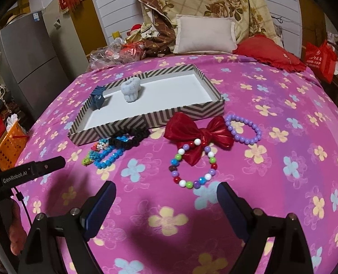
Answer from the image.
> I'd like to know which is nearer the camera: the black scrunchie @ (131, 137) or the glossy red satin bow @ (196, 132).
the glossy red satin bow
> What distance is the striped tray @ (146, 121) from the camera at (millimeters)?
240mm
> Estimate how far from the lens the pale fuzzy scrunchie @ (131, 90) is. Use millimeters.
317mm
> Need depth of point (263, 67) from the camera. Use millimeters.
414mm
> Work out how far point (155, 60) is from the camera's viewpoint. Use millimeters.
604mm
> Depth estimate for point (268, 170), please. Use millimeters.
158mm
> is point (125, 56) nearer to camera compared to point (89, 214)
Answer yes or no.
no
